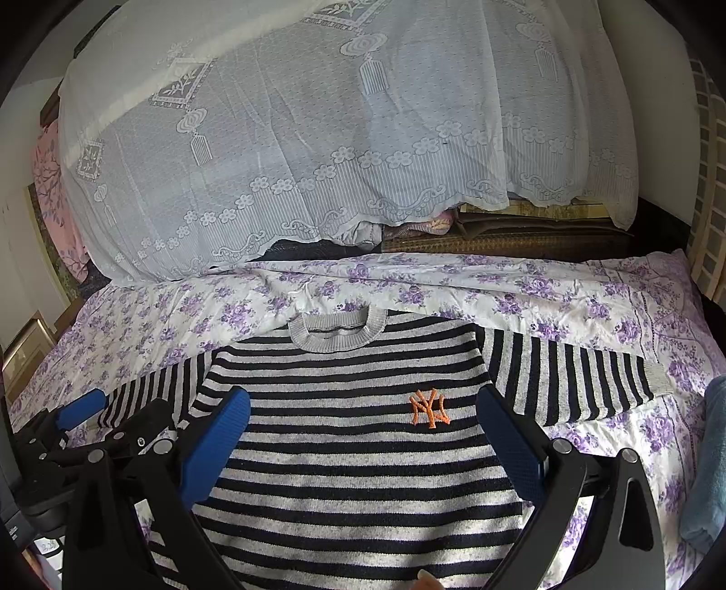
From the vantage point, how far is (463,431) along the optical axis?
270 millimetres

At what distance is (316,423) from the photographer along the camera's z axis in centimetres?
30.8

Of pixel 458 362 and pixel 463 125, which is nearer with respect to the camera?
pixel 458 362

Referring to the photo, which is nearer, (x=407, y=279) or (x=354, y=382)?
(x=354, y=382)

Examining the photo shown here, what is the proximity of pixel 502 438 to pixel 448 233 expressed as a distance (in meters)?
0.601

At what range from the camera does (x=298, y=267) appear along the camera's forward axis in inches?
21.94

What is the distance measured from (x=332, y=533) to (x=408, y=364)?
23.1 cm

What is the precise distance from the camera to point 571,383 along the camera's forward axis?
0.903ft

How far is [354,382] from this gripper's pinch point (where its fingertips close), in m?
0.232

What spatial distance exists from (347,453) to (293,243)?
1.752ft

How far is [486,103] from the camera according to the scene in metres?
0.390

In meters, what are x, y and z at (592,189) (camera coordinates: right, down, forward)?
(0.545, -0.285, 0.457)

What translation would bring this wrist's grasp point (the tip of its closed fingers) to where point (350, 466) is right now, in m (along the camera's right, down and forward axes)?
(-0.017, 0.126, 0.126)

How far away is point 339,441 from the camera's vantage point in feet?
0.922

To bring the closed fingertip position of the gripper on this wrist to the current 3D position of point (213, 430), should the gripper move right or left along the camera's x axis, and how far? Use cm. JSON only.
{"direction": "left", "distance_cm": 5.3}

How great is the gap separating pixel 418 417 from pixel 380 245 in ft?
1.451

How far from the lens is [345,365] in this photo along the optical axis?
0.379 metres

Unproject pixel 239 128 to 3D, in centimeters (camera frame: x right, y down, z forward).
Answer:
(-29.1, -41.8, 49.9)

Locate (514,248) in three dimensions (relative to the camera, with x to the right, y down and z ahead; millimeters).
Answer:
(334, -135, 553)

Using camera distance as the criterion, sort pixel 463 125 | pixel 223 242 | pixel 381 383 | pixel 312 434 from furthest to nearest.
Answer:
pixel 223 242, pixel 463 125, pixel 381 383, pixel 312 434

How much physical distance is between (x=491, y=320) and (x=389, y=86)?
1.563 feet

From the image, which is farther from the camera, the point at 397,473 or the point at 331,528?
the point at 397,473

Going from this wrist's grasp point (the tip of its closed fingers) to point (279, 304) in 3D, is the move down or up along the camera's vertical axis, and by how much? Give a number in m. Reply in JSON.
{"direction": "up", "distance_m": 0.045}

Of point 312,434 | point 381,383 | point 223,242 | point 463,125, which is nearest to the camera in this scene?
point 312,434

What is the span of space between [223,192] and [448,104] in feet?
1.816

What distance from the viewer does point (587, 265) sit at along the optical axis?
1.350 ft

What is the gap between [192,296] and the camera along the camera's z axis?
1.877 ft
